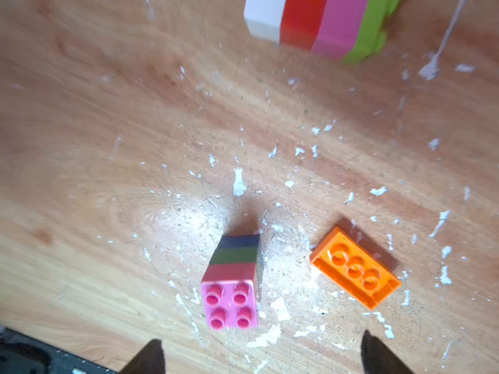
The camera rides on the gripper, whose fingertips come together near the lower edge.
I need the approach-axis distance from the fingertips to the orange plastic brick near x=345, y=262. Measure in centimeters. About 8.8 cm.
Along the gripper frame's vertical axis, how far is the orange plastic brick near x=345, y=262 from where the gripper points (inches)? The up/down offset of the orange plastic brick near x=345, y=262 from the tool axis, in the gripper's own frame, is 1.1 in down.
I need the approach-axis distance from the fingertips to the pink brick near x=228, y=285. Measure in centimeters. About 4.9 cm.
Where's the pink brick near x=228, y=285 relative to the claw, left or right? From what I can see, left.
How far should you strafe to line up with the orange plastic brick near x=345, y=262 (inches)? For the orange plastic brick near x=345, y=262: 2.4 in to the right.
